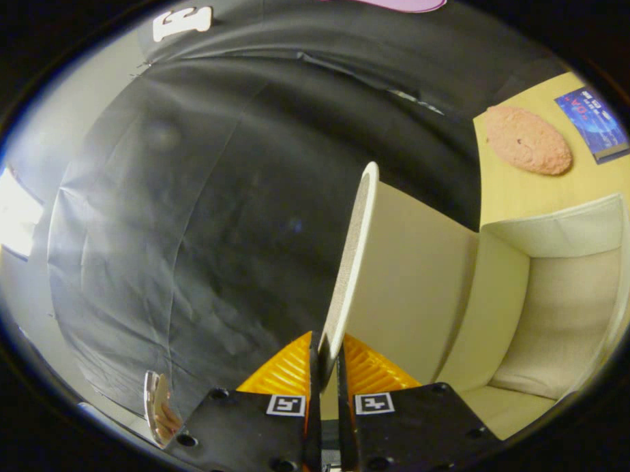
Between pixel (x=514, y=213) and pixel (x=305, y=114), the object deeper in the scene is pixel (x=305, y=114).
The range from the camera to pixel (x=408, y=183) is 47.1 centimetres.
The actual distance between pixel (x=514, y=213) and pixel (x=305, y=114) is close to 51.3 centimetres.
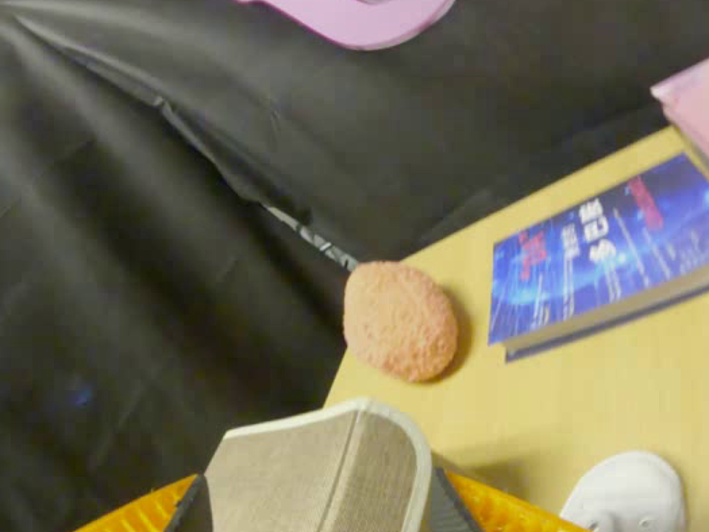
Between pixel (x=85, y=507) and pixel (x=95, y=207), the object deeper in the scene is pixel (x=95, y=207).
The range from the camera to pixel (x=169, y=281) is 66.3 centimetres.
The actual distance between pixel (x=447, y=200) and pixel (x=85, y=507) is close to 85.5 centimetres.
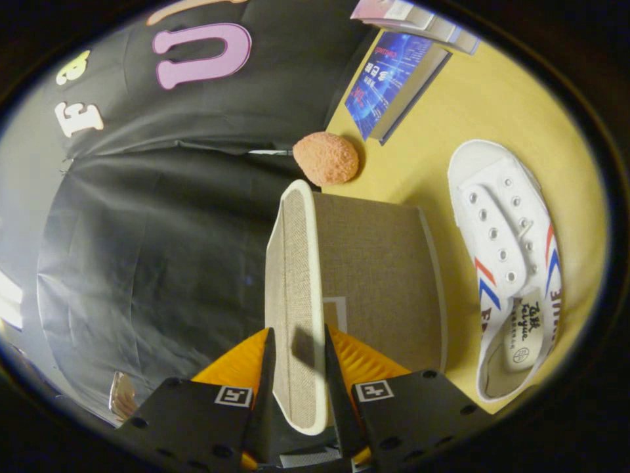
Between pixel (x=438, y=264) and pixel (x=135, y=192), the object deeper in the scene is pixel (x=135, y=192).
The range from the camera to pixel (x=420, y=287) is 16.6 centimetres.
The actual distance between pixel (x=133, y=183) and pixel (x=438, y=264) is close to 93.5 centimetres.
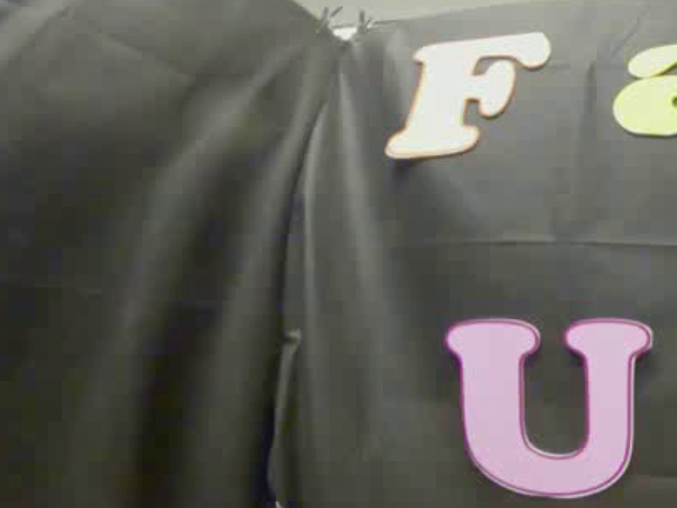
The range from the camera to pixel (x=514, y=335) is 79.0 centimetres.
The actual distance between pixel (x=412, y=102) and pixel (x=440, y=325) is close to 48.7 centimetres.
